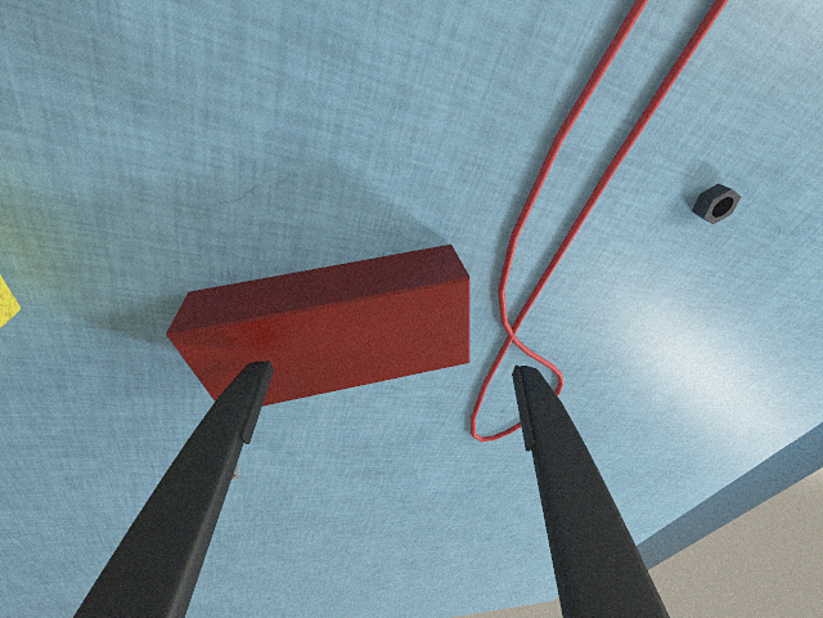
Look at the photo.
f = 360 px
**Question:** What's the forward offset of the block seen at 331,325 from the fingertips along the tool axis? Use cm. Reply in plain English.
**Answer:** Roughly 1.1 cm ahead of the tips.

**Question:** Should the end effector go left or right so it's aligned with the spot at 566,258? Reply in plain English.
**Answer:** Looks like right.

**Question:** Which way is the block seen at 331,325 from the fingertips, left or right, and how far? Use cm. Reply in plain English.
**Answer:** Close to 2.1 cm to the left.

**Question:** Which is closer to the manipulator's fingertips, the spot at 755,249 or the nut seen at 709,201? Reply in plain English.
**Answer:** Closer one's the nut seen at 709,201.

